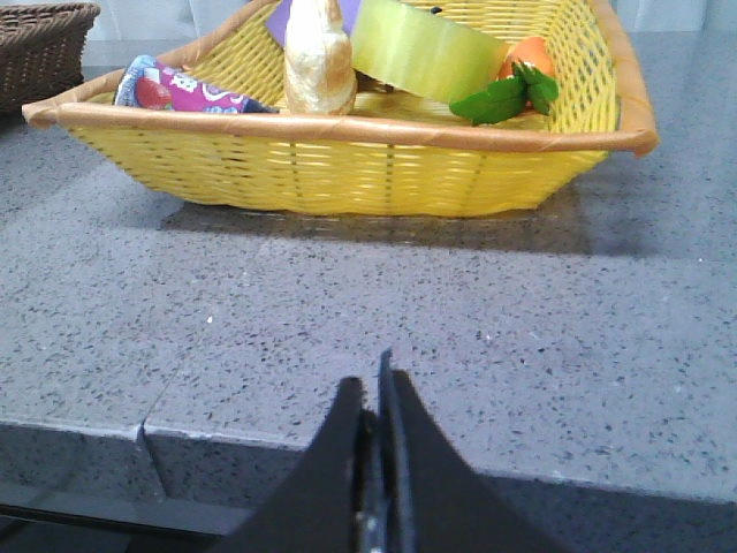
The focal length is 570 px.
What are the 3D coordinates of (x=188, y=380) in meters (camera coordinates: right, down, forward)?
(-0.067, 0.044, 0.215)

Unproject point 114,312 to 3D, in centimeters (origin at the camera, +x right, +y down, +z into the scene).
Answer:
(-11.1, 2.2, 25.3)

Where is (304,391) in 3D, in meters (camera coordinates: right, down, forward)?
(-0.022, 0.047, 0.207)

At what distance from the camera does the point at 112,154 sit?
29.3 cm

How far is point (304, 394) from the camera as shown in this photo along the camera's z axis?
20.6 cm

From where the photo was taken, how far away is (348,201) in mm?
294

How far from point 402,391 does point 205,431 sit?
115mm

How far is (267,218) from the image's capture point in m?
0.320

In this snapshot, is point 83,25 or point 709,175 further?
point 83,25

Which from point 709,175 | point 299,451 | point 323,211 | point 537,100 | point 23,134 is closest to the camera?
point 299,451

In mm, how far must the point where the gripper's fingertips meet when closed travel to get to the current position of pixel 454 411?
86

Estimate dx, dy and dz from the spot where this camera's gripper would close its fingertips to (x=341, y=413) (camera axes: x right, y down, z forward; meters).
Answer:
(-0.007, -0.007, -0.021)

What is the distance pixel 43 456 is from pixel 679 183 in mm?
343

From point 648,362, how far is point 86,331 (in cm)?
22.5

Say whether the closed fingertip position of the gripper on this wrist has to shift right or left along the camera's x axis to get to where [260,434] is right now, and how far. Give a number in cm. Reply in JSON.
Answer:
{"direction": "left", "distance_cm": 3.8}

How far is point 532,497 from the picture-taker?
177mm

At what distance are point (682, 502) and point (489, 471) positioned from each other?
0.183ft

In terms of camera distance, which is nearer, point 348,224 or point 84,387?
point 84,387

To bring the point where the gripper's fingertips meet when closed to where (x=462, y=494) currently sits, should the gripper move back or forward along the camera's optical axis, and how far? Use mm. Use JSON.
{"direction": "back", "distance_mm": 44}

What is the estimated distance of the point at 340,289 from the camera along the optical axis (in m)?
0.259

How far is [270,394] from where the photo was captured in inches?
8.14

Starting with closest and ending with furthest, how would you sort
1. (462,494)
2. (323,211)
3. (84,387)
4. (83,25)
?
(462,494)
(84,387)
(323,211)
(83,25)

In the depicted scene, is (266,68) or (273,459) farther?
(266,68)

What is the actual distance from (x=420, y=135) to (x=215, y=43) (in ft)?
0.916

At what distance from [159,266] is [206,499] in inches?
4.77

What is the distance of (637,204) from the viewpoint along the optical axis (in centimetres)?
31.3

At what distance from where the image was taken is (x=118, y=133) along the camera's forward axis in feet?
0.898
